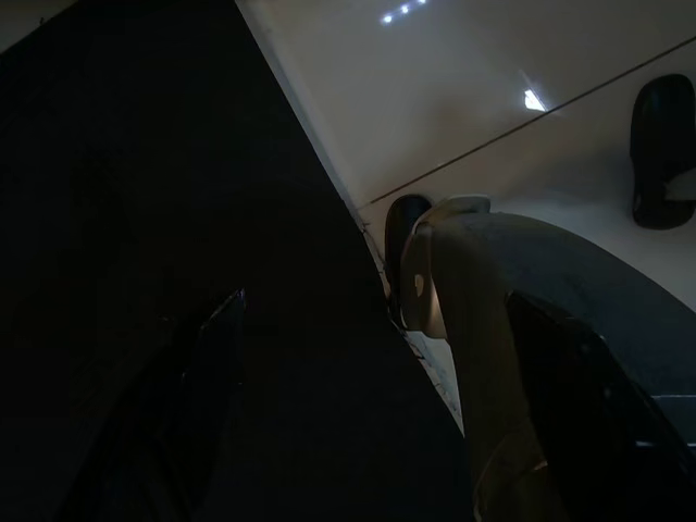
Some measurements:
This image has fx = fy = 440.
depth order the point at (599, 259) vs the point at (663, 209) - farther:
the point at (663, 209)
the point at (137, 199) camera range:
0.588 m
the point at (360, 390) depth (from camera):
0.615 m
